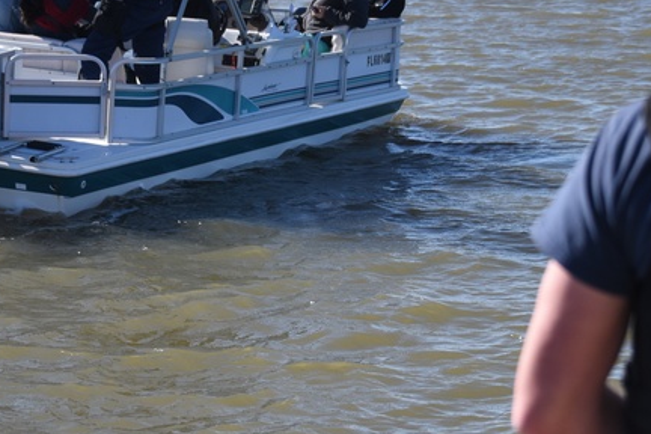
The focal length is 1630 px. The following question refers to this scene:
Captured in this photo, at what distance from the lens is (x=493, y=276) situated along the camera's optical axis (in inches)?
364

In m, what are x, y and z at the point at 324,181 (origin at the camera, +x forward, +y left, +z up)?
(11.54, 0.01, 0.25)

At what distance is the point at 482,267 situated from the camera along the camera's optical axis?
9452 mm

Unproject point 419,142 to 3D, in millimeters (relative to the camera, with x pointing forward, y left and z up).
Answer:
(13086, -755, 598)

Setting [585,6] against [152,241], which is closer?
[152,241]

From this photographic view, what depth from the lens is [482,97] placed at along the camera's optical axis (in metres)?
15.0

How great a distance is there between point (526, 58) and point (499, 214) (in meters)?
6.66

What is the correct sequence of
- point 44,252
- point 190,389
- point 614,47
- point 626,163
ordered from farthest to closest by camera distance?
1. point 614,47
2. point 44,252
3. point 190,389
4. point 626,163

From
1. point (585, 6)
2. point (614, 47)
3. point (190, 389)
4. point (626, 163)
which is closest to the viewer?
point (626, 163)

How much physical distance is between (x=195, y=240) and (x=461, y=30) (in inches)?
385

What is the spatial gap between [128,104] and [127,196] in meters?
0.59

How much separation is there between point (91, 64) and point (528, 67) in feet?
22.7

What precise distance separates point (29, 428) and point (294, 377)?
4.37 feet

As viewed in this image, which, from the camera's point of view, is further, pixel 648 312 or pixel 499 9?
pixel 499 9

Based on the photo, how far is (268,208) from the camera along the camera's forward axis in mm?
10617

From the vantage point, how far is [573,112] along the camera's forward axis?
1436cm

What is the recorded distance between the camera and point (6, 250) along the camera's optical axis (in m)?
9.39

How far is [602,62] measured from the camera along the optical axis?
55.4ft

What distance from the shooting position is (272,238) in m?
9.90

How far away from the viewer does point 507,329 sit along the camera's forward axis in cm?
835

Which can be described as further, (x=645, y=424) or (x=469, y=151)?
(x=469, y=151)

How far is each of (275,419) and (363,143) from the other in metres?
6.05

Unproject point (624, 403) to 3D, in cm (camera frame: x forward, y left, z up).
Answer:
(222, -41, -25)
